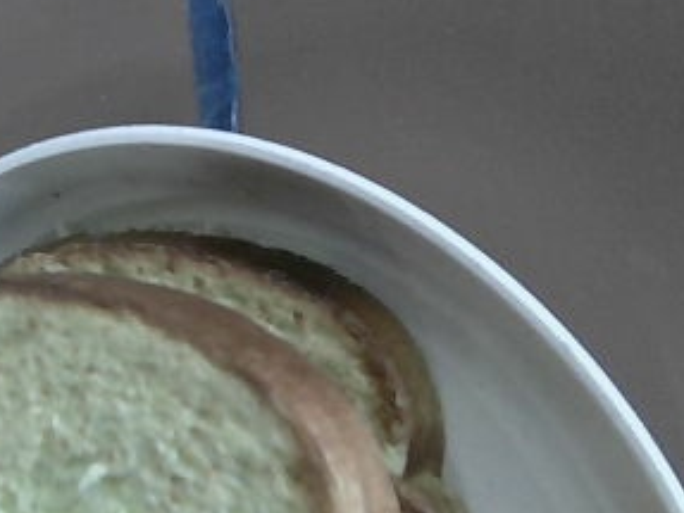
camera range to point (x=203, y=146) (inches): 7.4
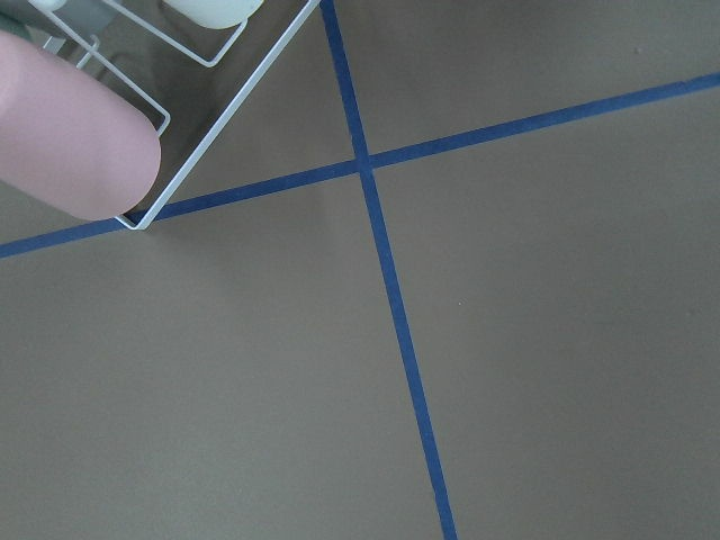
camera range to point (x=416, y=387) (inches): 15.4
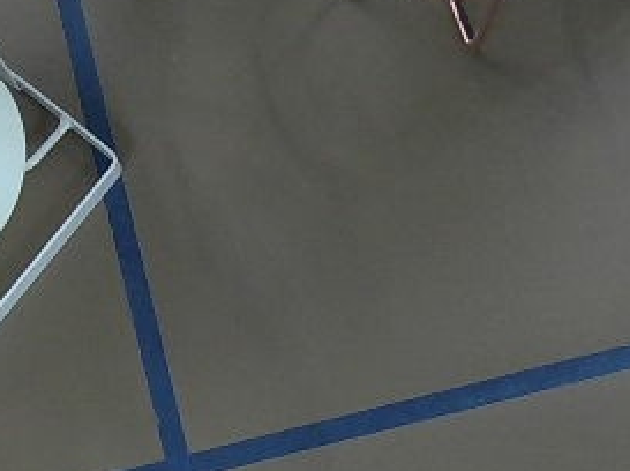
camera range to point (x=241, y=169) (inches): 17.9
